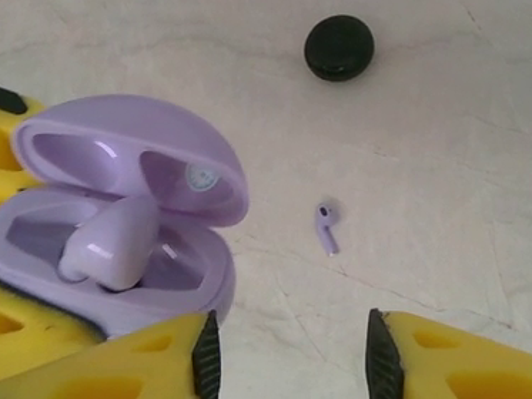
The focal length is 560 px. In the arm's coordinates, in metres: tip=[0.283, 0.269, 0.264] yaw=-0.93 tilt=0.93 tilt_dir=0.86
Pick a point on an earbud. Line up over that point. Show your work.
Earbud: at (110, 248)
Going straight down, the gripper lands at: (416, 375)
Offset right in the image ≈ -0.027 m
Offset up in the image ≈ 0.014 m
Image right, in the arm's axes = (cos(yaw), sin(yaw)) = (cos(-0.93), sin(-0.93)) = (0.598, -0.802)
Image up, in the arm's axes = (-sin(yaw), cos(yaw)) = (0.802, 0.598)
Move = offset right · image right + offset up · image up = -0.027 · (0.598, -0.802) + 0.014 · (0.802, 0.598) = (-0.005, 0.030) m
Goal = tip + move = (0.283, 0.269) + (-0.005, 0.030) = (0.278, 0.299) m
Length of the move = √((-0.005)² + 0.030²) = 0.030 m
Lined up already (within 0.02 m)? 0.030 ≥ 0.02, so no
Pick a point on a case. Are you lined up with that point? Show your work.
Case: at (100, 150)
Going straight down, the gripper lands at: (416, 375)
Offset right in the image ≈ -0.035 m
Offset up in the image ≈ 0.035 m
Image right, in the arm's axes = (cos(yaw), sin(yaw)) = (cos(-0.93), sin(-0.93)) = (0.598, -0.802)
Image up, in the arm's axes = (-sin(yaw), cos(yaw)) = (0.802, 0.598)
Move = offset right · image right + offset up · image up = -0.035 · (0.598, -0.802) + 0.035 · (0.802, 0.598) = (0.007, 0.049) m
Goal = tip + move = (0.283, 0.269) + (0.007, 0.049) = (0.290, 0.318) m
Length of the move = √(0.007² + 0.049²) = 0.049 m
Lined up (within 0.02 m)? 0.049 ≥ 0.02, so no
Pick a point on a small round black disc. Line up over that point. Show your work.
Small round black disc: at (338, 43)
Going straight down, the gripper lands at: (416, 375)
Offset right in the image ≈ -0.029 m
Offset up in the image ≈ 0.210 m
Image right, in the arm's axes = (cos(yaw), sin(yaw)) = (cos(-0.93), sin(-0.93)) = (0.598, -0.802)
Image up, in the arm's axes = (-sin(yaw), cos(yaw)) = (0.802, 0.598)
Move = offset right · image right + offset up · image up = -0.029 · (0.598, -0.802) + 0.210 · (0.802, 0.598) = (0.151, 0.149) m
Goal = tip + move = (0.283, 0.269) + (0.151, 0.149) = (0.434, 0.418) m
Length of the move = √(0.151² + 0.149²) = 0.212 m
Lined up already (within 0.02 m)? 0.212 ≥ 0.02, so no
